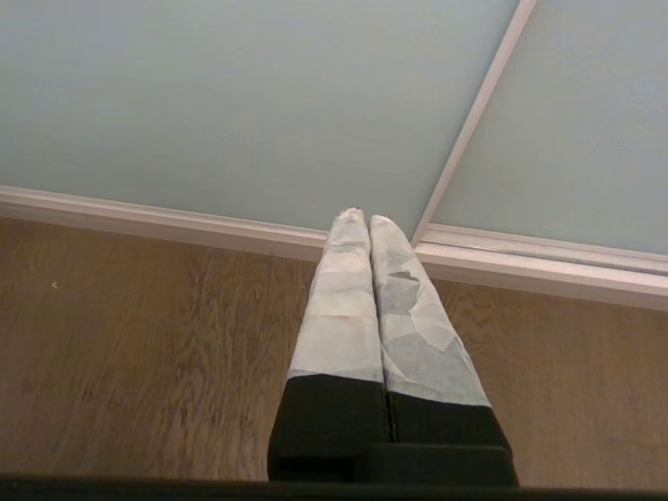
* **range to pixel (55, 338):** 677 millimetres
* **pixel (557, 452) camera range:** 659 millimetres
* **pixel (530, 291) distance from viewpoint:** 765 millimetres
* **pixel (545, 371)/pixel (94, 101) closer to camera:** pixel (94, 101)
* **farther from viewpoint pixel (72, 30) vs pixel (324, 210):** pixel (324, 210)
